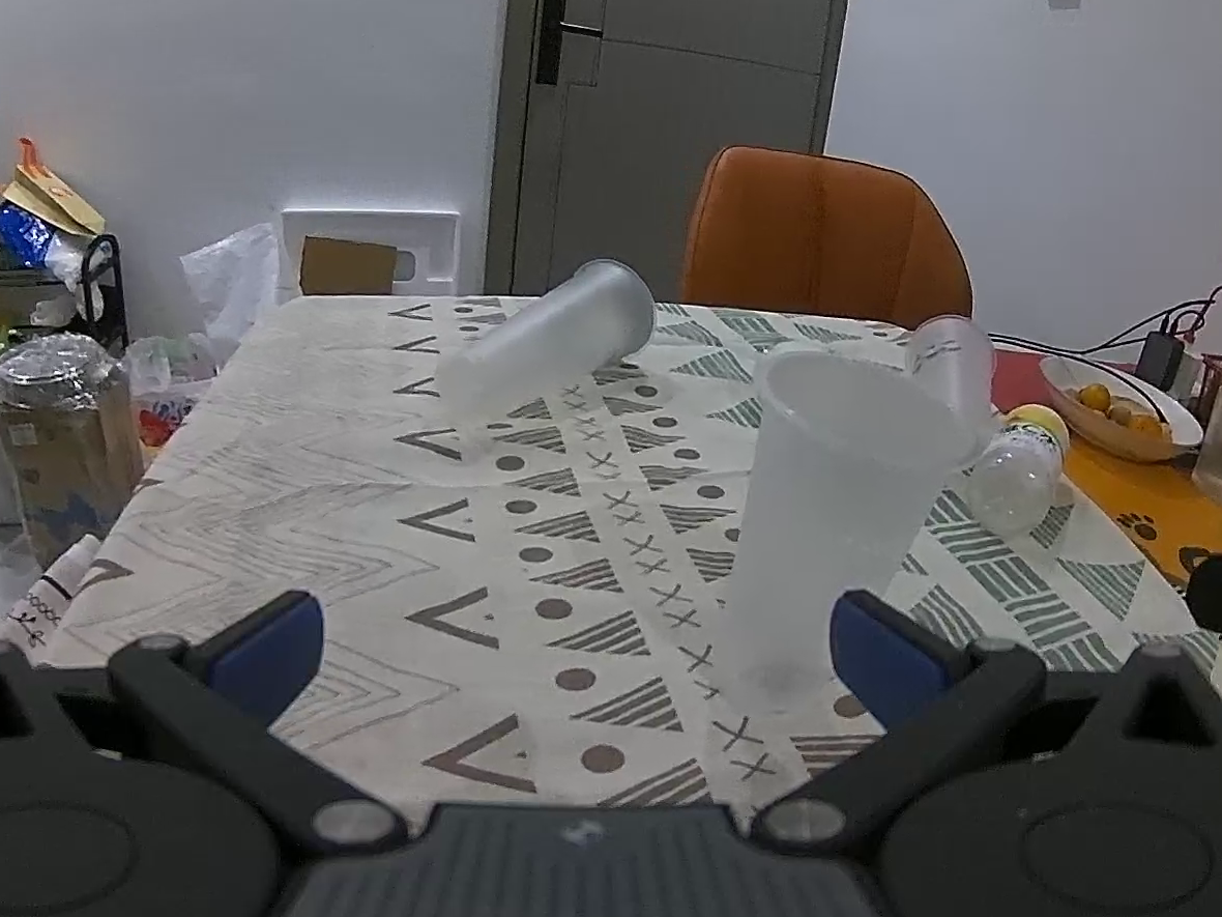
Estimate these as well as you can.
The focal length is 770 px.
**Using the tall frosted cup at 547,345 as the anchor, which vertical direction in the image is the translucent plastic cup at 828,511? Answer up or down.**
Down

**Looking at the picture, would you say the tall frosted cup at 547,345 is left or right of the translucent plastic cup at 828,511?**
Left

**does moving the tall frosted cup at 547,345 to the orange chair at 828,241 mean bringing it closer to the camera or farther from the camera?**
Farther

**Moving the tall frosted cup at 547,345 horizontally to reach the orange chair at 828,241: right or left?**
Right

